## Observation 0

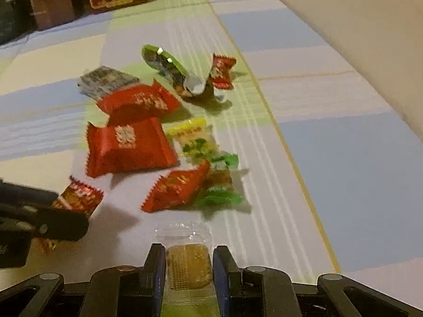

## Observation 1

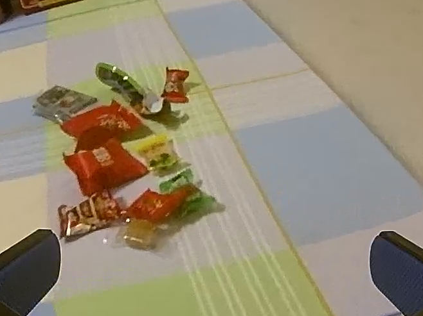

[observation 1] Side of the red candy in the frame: left.
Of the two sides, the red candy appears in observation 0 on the left.
